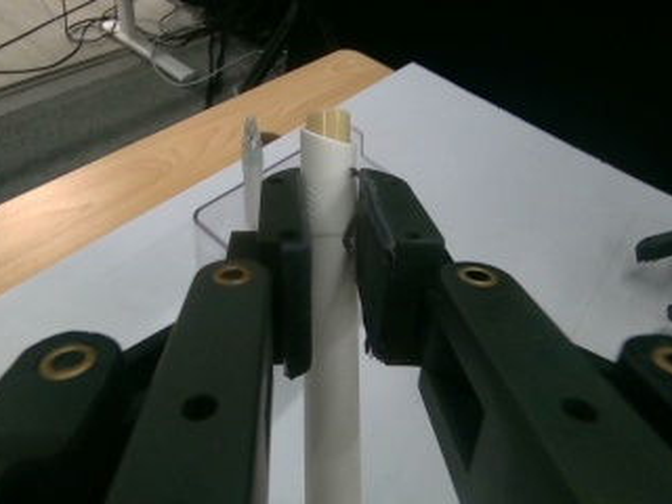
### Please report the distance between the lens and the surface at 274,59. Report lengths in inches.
~57.2 inches

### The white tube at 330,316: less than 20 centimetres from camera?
yes

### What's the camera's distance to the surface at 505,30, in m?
~1.135 metres

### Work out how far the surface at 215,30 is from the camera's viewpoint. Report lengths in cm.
~179.9 centimetres

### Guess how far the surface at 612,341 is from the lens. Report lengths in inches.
~14.0 inches

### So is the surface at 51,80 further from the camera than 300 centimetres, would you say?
no

